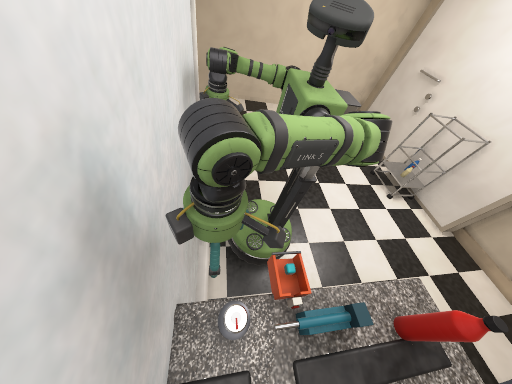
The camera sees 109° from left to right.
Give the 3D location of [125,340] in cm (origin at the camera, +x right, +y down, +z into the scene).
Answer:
(-16.0, 18.2, 22.4)

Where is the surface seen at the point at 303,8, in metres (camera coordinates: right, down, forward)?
(0.642, -2.479, 2.470)

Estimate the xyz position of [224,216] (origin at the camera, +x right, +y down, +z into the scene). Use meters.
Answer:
(-0.038, 0.029, 0.219)

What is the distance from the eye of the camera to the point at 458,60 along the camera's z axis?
209.4cm

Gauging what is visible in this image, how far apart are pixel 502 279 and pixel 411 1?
362.6cm

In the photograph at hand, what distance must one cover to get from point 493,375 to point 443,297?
525 millimetres

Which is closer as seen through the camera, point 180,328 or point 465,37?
point 180,328

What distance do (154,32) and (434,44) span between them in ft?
11.678

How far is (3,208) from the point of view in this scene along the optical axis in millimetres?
90

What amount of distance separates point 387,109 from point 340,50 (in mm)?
1205

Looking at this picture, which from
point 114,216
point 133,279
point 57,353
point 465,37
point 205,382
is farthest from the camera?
point 465,37

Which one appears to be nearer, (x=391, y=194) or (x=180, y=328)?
(x=180, y=328)

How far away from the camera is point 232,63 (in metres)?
0.782

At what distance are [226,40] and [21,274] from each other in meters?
3.395

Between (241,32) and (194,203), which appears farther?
(241,32)

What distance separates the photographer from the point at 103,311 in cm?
17.6

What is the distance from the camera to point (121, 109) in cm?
20.1

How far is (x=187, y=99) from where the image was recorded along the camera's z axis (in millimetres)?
676

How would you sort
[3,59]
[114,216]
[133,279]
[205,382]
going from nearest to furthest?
[3,59], [114,216], [133,279], [205,382]

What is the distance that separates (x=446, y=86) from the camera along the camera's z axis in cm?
219.7

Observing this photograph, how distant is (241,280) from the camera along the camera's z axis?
1462 millimetres

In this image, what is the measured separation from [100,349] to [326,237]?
192.5 centimetres

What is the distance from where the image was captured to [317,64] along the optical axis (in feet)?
2.076
